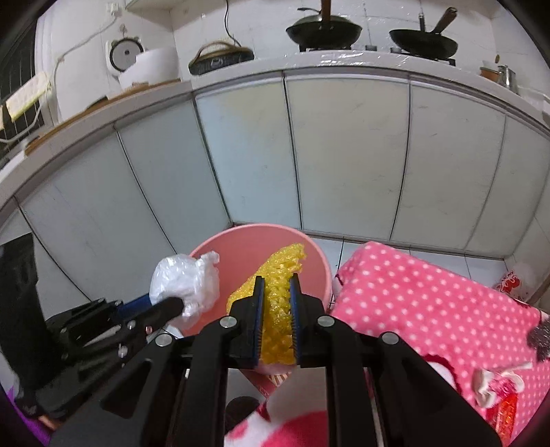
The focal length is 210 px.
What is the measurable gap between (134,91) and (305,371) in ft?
2.54

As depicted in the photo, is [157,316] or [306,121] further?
[306,121]

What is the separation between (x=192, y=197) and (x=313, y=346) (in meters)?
0.83

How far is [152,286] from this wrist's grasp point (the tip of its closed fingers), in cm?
10.8

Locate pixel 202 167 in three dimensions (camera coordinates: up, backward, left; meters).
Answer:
(0.246, -0.831, 0.304)

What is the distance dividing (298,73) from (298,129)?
19.4 centimetres

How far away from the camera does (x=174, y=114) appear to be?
62.5cm

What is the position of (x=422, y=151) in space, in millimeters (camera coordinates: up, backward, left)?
(243, -536, -479)

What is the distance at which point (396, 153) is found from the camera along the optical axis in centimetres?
58.2

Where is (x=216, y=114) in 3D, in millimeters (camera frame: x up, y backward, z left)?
(429, -713, 226)

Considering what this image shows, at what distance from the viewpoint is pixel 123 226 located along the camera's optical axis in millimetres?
521

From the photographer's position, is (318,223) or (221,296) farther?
(318,223)

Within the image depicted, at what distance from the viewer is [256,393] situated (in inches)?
19.69

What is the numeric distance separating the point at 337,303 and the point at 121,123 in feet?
2.25

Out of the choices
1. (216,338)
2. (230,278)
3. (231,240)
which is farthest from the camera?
(230,278)

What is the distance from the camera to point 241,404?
43.9cm

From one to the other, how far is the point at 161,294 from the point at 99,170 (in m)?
0.52

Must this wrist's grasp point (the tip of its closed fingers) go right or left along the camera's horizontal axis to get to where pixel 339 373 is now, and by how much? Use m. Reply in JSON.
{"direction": "right", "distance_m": 0.018}

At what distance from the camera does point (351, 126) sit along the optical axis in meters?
0.59

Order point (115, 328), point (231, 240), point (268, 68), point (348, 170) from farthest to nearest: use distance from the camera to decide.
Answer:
point (348, 170) > point (268, 68) > point (231, 240) > point (115, 328)

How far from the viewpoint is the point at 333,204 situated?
80.8 cm

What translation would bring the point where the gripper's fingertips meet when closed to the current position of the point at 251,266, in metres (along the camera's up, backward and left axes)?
(-0.040, -0.263, 0.046)

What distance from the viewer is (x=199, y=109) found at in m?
0.72

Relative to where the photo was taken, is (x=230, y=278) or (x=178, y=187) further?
(x=178, y=187)

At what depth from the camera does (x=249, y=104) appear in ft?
2.13

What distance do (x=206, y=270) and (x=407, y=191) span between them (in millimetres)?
734

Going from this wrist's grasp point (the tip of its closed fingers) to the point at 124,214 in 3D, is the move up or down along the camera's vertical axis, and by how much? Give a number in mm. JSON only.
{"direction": "up", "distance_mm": 72}
